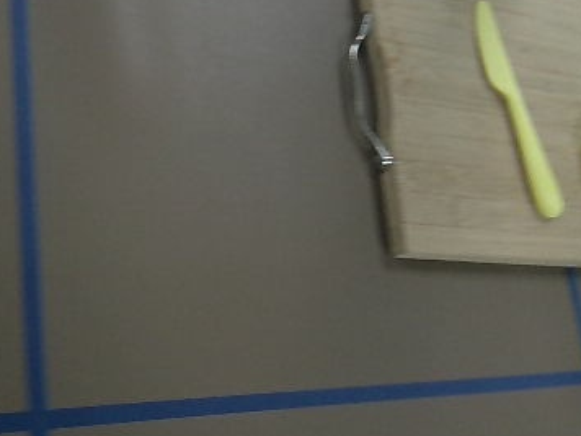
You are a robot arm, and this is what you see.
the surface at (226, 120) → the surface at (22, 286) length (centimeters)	16.6
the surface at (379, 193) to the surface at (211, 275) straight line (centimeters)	14.0
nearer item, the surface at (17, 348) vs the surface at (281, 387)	surface at (17, 348)
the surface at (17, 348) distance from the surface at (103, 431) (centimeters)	6.4
